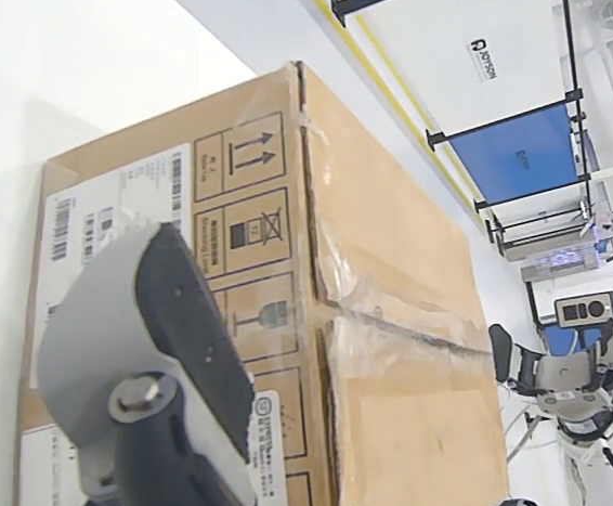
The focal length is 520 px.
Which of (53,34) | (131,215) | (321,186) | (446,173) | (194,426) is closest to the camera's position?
(194,426)

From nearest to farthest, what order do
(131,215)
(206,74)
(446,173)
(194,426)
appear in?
(194,426)
(131,215)
(206,74)
(446,173)

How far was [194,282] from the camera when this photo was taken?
10.2 cm

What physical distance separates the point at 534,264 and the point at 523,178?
6.847 ft

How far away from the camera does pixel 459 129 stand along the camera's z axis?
3.525m

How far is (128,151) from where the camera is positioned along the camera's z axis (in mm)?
289

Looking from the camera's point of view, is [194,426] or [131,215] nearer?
[194,426]

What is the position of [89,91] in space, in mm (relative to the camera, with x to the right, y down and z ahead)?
(-134, -102, 360)

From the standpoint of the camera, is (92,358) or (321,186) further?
(321,186)

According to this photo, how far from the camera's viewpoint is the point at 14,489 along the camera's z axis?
271 millimetres

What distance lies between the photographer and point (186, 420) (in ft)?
0.263

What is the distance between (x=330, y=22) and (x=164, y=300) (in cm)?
266.7

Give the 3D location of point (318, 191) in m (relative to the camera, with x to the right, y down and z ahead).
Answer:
(0.006, -0.027, 0.232)

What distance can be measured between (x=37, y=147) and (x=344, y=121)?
6.78 inches

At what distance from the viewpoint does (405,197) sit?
1.107ft

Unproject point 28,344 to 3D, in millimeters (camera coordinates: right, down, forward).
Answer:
(-134, 45, 290)

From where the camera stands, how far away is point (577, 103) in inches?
125.42

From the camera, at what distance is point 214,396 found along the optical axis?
94mm

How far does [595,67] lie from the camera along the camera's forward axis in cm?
637.4

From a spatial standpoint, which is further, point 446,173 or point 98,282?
point 446,173

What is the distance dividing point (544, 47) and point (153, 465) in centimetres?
317.7

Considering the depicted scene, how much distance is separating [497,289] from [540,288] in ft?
6.383

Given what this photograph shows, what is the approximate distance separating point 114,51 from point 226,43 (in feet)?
4.696
